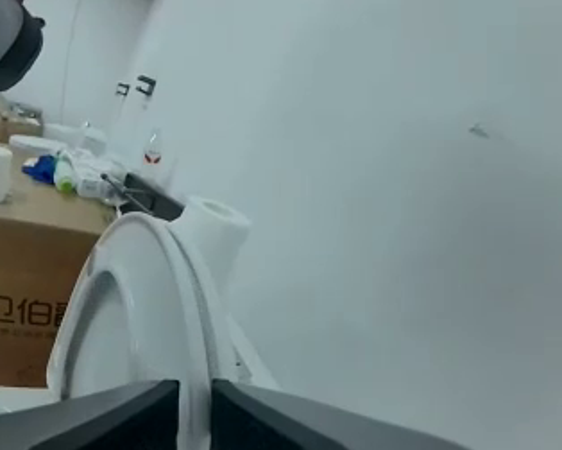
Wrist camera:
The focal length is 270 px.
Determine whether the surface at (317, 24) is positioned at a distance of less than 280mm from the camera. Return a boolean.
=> false
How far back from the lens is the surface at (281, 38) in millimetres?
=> 629mm
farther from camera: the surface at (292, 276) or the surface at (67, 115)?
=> the surface at (67, 115)
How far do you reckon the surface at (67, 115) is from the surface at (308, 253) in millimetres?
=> 3455mm
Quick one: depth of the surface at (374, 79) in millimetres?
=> 432mm
